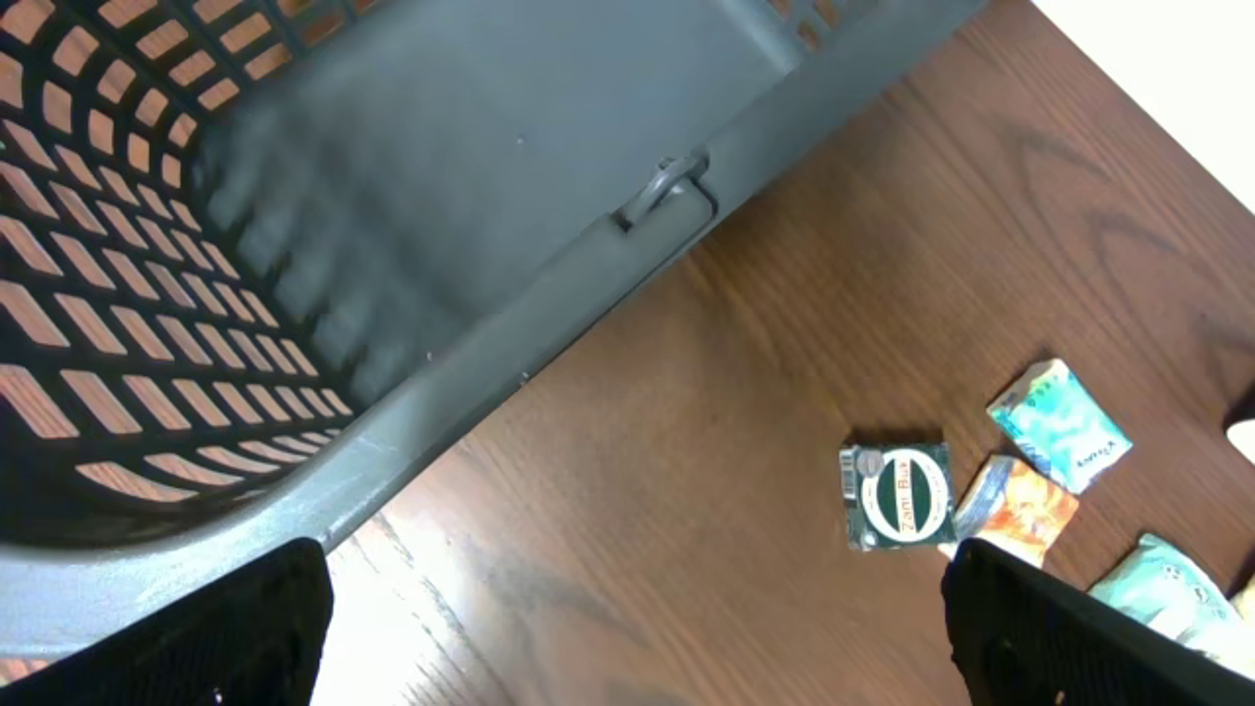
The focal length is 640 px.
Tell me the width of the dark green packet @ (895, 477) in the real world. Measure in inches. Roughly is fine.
Roughly 3 inches.
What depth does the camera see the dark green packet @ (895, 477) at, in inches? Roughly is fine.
Roughly 15 inches.
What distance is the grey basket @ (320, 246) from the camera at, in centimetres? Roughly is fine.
Roughly 37 centimetres.
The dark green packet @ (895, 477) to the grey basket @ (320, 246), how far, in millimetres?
Roughly 372 millimetres.
